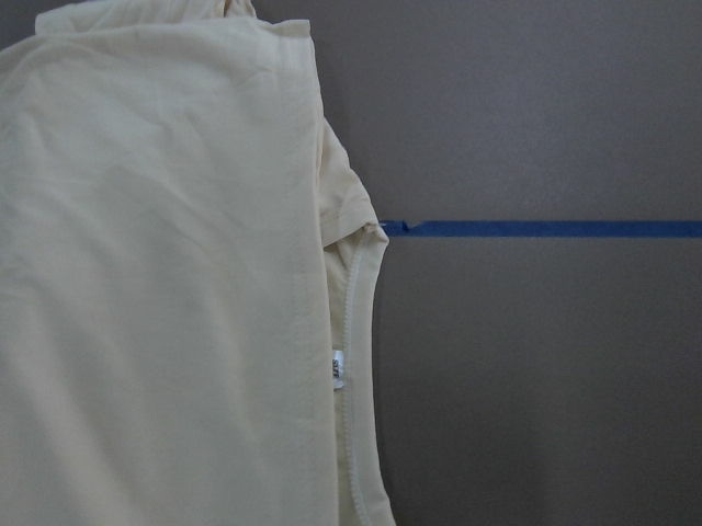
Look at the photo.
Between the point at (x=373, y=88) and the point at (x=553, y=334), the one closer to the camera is the point at (x=553, y=334).
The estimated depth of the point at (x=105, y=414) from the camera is 27 centimetres.
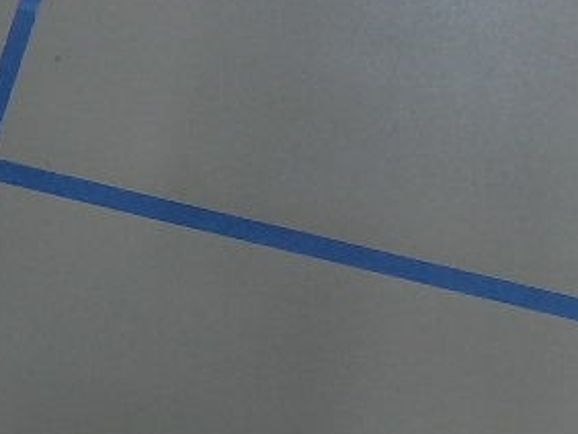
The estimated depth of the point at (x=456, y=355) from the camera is 41 centimetres.
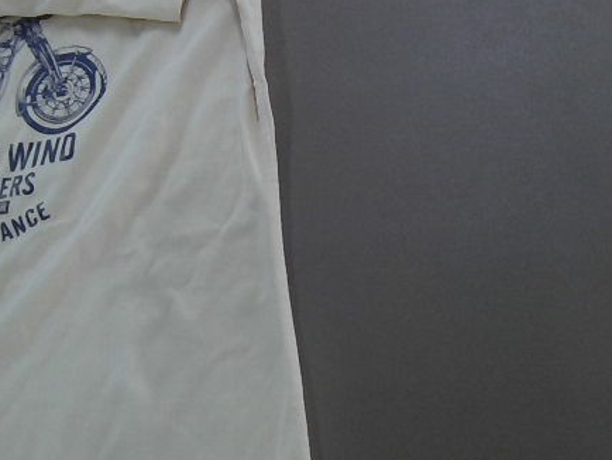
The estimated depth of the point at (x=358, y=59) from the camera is 34 centimetres.
